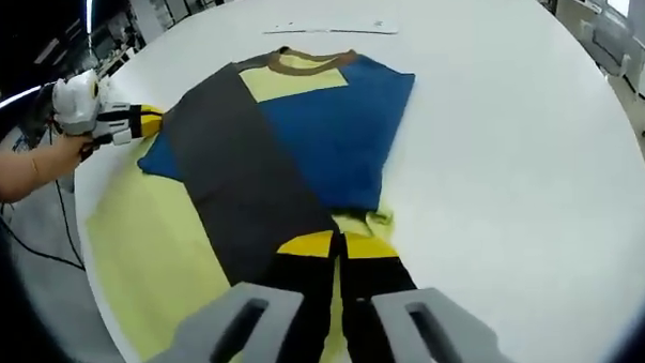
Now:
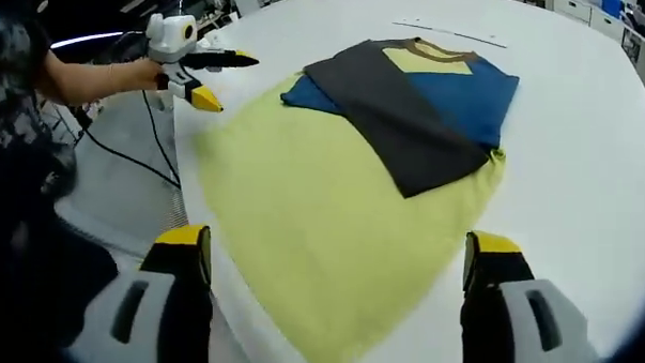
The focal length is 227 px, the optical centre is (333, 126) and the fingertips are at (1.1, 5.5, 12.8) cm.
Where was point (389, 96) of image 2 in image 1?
[232, 146]
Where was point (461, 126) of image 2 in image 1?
[323, 179]
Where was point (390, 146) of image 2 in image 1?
[224, 230]
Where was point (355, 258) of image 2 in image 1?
out of view
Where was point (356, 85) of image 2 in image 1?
[201, 135]
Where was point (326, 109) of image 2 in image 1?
[172, 177]
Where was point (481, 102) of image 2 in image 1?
[356, 127]
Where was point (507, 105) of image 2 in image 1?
[396, 125]
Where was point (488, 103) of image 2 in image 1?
[366, 127]
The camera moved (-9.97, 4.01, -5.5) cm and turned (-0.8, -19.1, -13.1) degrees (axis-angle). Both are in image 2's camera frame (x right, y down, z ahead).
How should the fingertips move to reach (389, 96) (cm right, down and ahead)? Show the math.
In image 1: (232, 146)
Lens distortion: too large to triangulate
Depth by eye: about 28.1 cm
Right of the camera: about 7.2 cm
Down from the camera: about -3.8 cm
From the fingertips = (right, down, depth) - fingertips = (7.2, -3.8, 28.1) - (1.1, 5.5, 12.8) = (6.1, -9.3, 15.3) cm
Between the fingers? no
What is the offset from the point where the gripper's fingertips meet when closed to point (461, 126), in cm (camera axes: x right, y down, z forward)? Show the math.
In image 1: (323, 179)
Lens distortion: too large to triangulate
Depth by eye: about 21.1 cm
Right of the camera: about 13.4 cm
Down from the camera: about 0.0 cm
From the fingertips = (right, down, depth) - fingertips = (13.4, 0.0, 21.1) - (1.1, 5.5, 12.8) = (12.3, -5.5, 8.3) cm
Between the fingers? no
